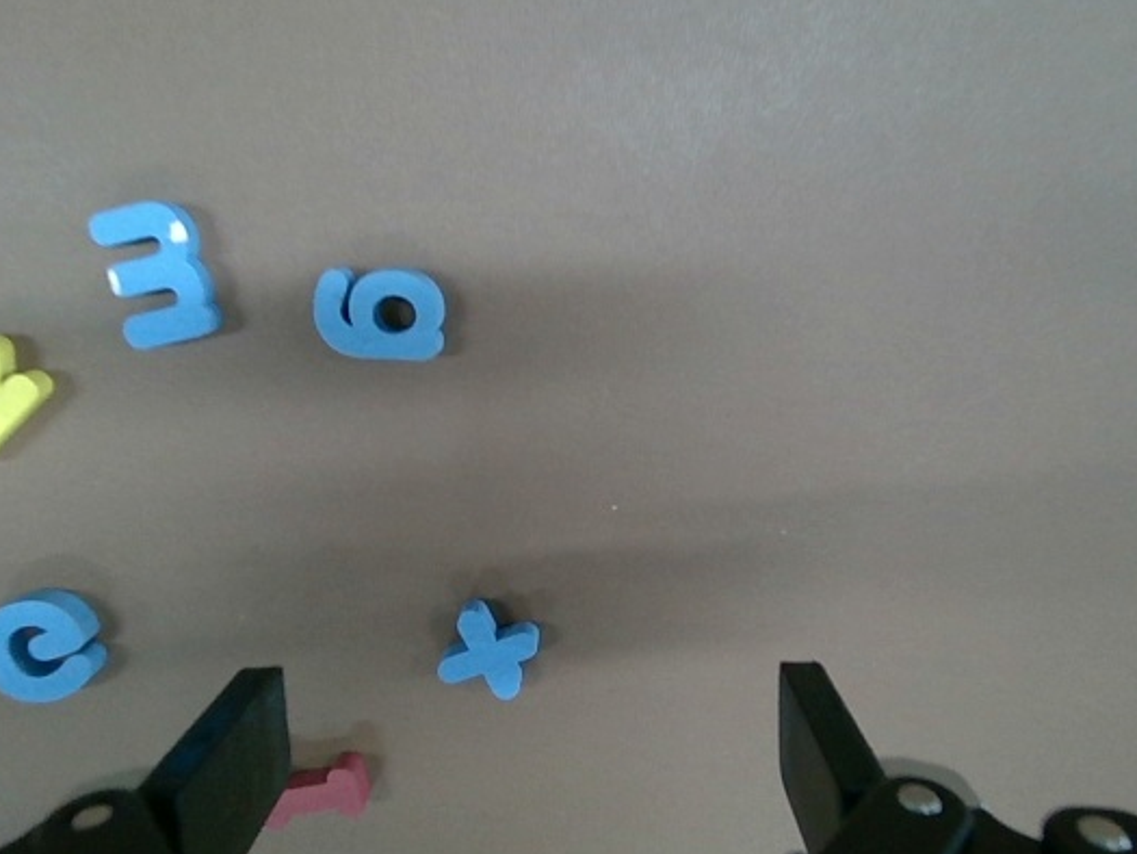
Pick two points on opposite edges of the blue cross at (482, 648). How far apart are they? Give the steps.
Actual span ≈ 2.0 cm
Edges: (460, 639), (525, 665)
Span in pixels = √((525 - 460)² + (665 - 639)²) = 70 px
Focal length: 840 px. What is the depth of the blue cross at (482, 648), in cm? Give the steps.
Depth = focal length · actual span / span in pixels = 840 · 2.0 / 70 = 24.0 cm
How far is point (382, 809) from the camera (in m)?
0.255
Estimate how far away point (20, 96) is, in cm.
21.2
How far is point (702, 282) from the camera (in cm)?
22.3
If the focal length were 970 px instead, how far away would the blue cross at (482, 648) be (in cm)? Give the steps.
Depth = focal length · actual span / span in pixels = 970 · 2.0 / 70 = 27.7 cm
